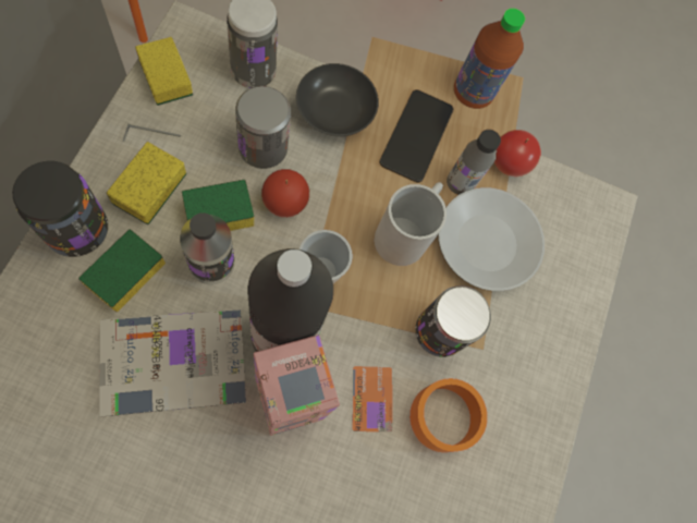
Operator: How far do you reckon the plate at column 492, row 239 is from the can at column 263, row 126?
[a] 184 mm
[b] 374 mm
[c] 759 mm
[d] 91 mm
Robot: b
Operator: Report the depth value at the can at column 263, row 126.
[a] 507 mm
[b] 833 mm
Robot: b
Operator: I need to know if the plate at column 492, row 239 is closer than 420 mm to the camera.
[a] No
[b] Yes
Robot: a
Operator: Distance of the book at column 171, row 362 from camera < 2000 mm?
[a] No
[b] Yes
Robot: b
